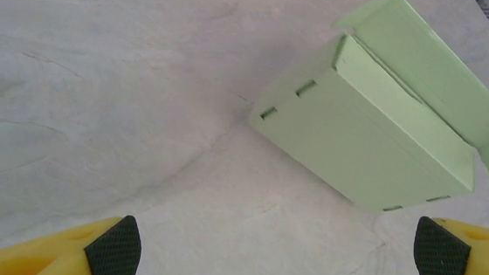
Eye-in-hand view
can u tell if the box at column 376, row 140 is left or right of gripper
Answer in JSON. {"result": "right"}
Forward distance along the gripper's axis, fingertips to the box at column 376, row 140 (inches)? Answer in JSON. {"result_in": 5.6}
